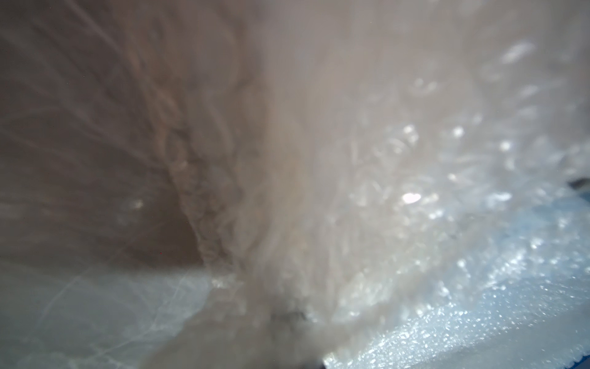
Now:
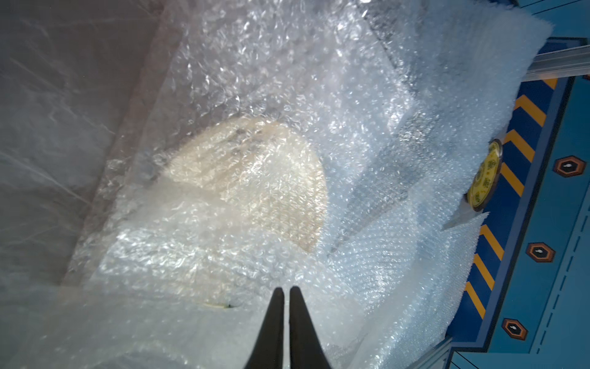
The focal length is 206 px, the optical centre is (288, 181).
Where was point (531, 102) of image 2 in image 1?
out of view
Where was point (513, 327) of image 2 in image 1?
out of view
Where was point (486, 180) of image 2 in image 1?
out of view
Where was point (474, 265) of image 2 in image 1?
out of view
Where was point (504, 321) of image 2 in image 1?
out of view
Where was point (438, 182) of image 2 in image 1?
out of view
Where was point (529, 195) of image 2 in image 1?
out of view
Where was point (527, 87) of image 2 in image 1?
out of view
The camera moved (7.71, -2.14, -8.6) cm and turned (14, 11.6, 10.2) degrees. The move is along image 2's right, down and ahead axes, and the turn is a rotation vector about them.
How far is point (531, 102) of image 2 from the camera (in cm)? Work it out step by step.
In image 1: out of view, so can't triangulate
Estimated depth: about 51.9 cm
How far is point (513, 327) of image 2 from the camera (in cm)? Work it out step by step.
In image 1: out of view, so can't triangulate
Estimated depth: about 52.6 cm
